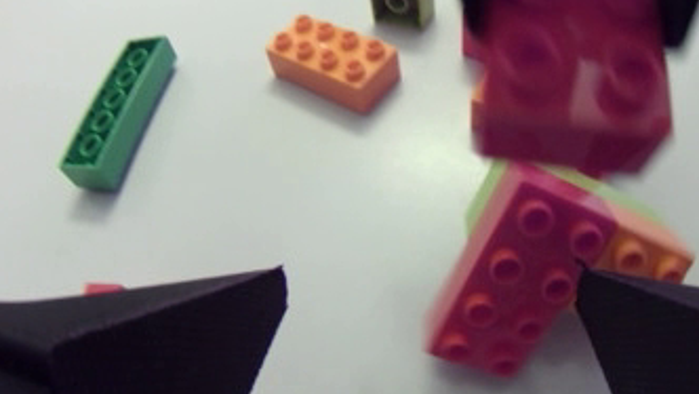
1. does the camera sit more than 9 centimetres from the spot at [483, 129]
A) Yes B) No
B)
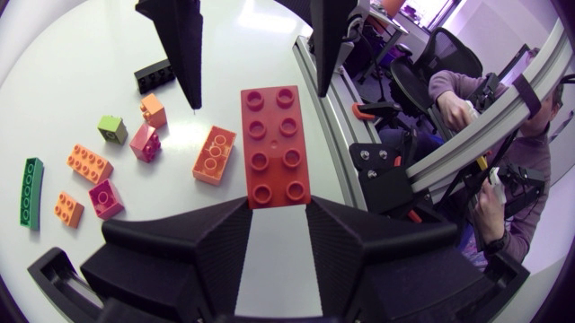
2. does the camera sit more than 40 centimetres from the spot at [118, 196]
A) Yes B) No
B)
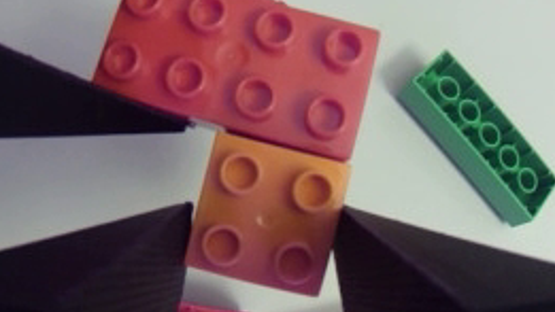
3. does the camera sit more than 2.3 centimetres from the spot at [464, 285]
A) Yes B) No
A)
